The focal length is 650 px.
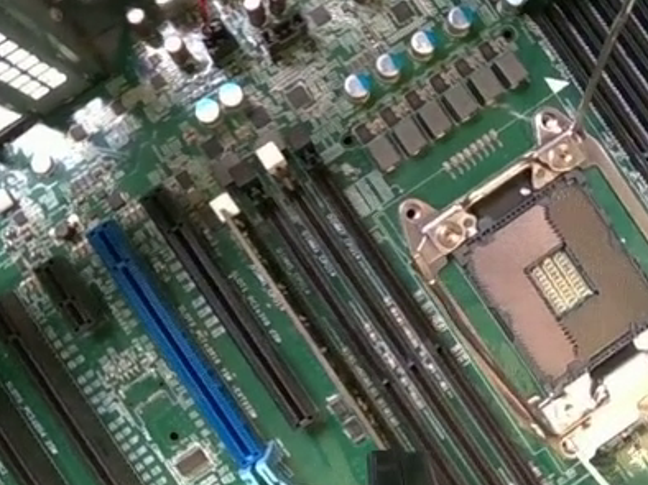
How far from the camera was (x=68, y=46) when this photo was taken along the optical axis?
0.637 ft

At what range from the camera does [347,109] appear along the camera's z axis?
0.219 m

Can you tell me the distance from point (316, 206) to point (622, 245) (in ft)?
0.343

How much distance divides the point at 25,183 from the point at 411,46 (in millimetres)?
137

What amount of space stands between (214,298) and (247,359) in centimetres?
2.2

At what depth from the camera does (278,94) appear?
0.219 m

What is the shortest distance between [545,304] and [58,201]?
16.6cm

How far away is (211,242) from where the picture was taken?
21.8 centimetres

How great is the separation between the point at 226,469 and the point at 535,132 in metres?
0.153

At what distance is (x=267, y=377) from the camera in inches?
8.12

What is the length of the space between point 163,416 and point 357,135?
11.4 cm

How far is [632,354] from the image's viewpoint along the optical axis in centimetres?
21.3

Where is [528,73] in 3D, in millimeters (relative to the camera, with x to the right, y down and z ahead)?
(70, -58, 218)

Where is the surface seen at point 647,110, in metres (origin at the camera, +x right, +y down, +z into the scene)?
(0.109, -0.044, 0.212)

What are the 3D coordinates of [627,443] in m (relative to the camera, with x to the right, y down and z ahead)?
(0.103, 0.068, 0.214)

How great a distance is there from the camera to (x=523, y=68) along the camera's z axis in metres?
0.211

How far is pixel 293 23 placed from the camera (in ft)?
0.690

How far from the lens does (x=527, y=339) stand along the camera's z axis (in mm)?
213
